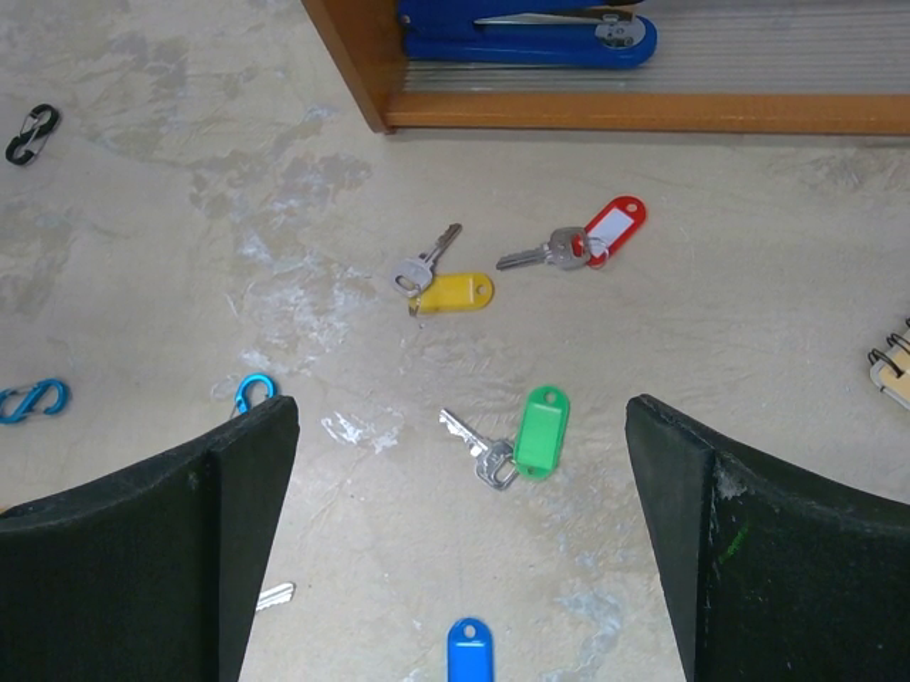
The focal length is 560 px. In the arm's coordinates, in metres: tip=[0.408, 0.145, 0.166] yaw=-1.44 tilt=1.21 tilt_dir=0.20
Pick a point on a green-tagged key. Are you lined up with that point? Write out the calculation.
Green-tagged key: pixel (519, 438)
Spot straight below the gripper: (516, 464)
Error right in the image ≈ 0.002 m
Error up in the image ≈ 0.013 m
Image right, in the arm's axes = (cos(yaw), sin(yaw)) = (cos(-1.44), sin(-1.44)) = (0.130, -0.991)
Image up, in the arm's axes = (-sin(yaw), cos(yaw)) = (0.991, 0.130)
Move = error right × image right + error up × image up = 0.002 × (0.130, -0.991) + 0.013 × (0.991, 0.130) = (0.013, 0.000) m
Goal = tip + move = (0.408, 0.145) + (0.013, 0.000) = (0.421, 0.145) m
Distance to move = √(0.013² + 0.000²) = 0.013 m
Lined up (within 0.02 m)? 0.013 < 0.02, so yes
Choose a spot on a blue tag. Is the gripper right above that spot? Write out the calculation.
Blue tag: pixel (469, 651)
Spot straight below the gripper: (516, 464)
Error right in the image ≈ -0.026 m
Error up in the image ≈ -0.089 m
Image right, in the arm's axes = (cos(yaw), sin(yaw)) = (cos(-1.44), sin(-1.44)) = (0.130, -0.991)
Image up, in the arm's axes = (-sin(yaw), cos(yaw)) = (0.991, 0.130)
Move = error right × image right + error up × image up = -0.026 × (0.130, -0.991) + (-0.089) × (0.991, 0.130) = (-0.092, 0.014) m
Goal = tip + move = (0.408, 0.145) + (-0.092, 0.014) = (0.316, 0.159) m
Distance to move = √((-0.092)² + 0.014²) = 0.093 m
Lined up (within 0.02 m)? 0.093 ≥ 0.02, so no
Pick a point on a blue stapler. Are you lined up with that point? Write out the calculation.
Blue stapler: pixel (526, 36)
Spot straight below the gripper: (516, 464)
Error right in the image ≈ 0.017 m
Error up in the image ≈ 0.246 m
Image right, in the arm's axes = (cos(yaw), sin(yaw)) = (cos(-1.44), sin(-1.44)) = (0.130, -0.991)
Image up, in the arm's axes = (-sin(yaw), cos(yaw)) = (0.991, 0.130)
Move = error right × image right + error up × image up = 0.017 × (0.130, -0.991) + 0.246 × (0.991, 0.130) = (0.246, 0.015) m
Goal = tip + move = (0.408, 0.145) + (0.246, 0.015) = (0.654, 0.160) m
Distance to move = √(0.246² + 0.015²) = 0.246 m
Lined up (within 0.02 m)? 0.246 ≥ 0.02, so no
